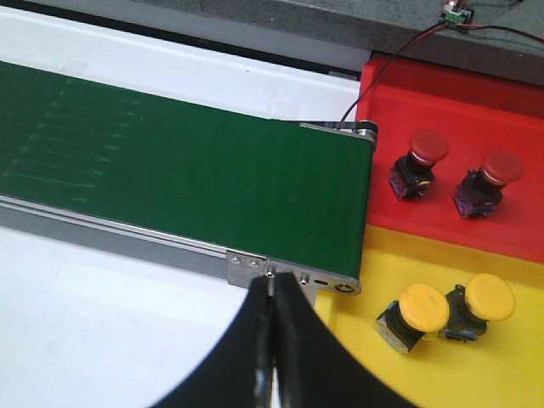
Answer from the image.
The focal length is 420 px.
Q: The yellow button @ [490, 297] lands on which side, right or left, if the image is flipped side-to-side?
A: left
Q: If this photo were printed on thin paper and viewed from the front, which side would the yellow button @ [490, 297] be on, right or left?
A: right
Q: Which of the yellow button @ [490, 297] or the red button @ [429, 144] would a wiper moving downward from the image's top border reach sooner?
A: the red button
